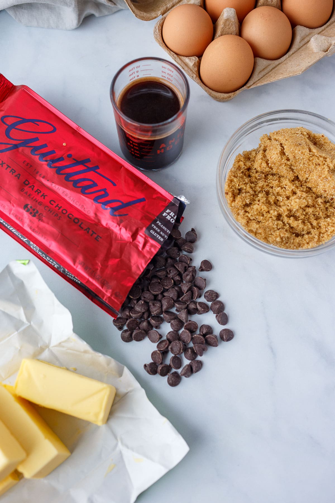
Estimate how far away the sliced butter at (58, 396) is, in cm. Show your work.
Endpoints: (17, 375), (111, 406)
Physical size: about 7.9 cm
Size in pixels = sqrt((111 - 17)^2 + (406 - 375)^2) = 99 px
Focal length: about 690 px
Distance from the camera = focal length * physical size / size in pixels = 690 * 7.9 / 99 = 55.1 cm
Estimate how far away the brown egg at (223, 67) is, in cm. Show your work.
Endpoints: (226, 34), (226, 93)
Physical size: about 4.9 cm
Size in pixels = 93 - 34 = 59 px
Distance from the camera = focal length * physical size / size in pixels = 690 * 4.9 / 59 = 57.3 cm
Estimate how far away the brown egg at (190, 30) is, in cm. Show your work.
Endpoints: (187, 3), (187, 56)
Physical size: about 4.5 cm
Size in pixels = 56 - 3 = 53 px
Distance from the camera = focal length * physical size / size in pixels = 690 * 4.5 / 53 = 58.6 cm
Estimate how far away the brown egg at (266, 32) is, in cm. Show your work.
Endpoints: (266, 6), (266, 59)
Physical size: about 4.6 cm
Size in pixels = 59 - 6 = 53 px
Distance from the camera = focal length * physical size / size in pixels = 690 * 4.6 / 53 = 59.9 cm
